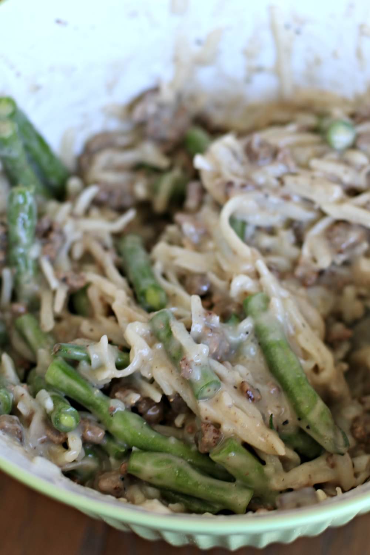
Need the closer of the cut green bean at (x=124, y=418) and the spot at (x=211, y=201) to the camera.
The cut green bean at (x=124, y=418)
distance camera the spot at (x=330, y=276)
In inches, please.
Approx. 12 inches
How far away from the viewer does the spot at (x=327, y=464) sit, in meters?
Approx. 0.26 meters
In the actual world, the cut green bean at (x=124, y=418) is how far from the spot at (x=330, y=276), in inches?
Approx. 4 inches
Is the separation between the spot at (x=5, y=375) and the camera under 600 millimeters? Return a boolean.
True
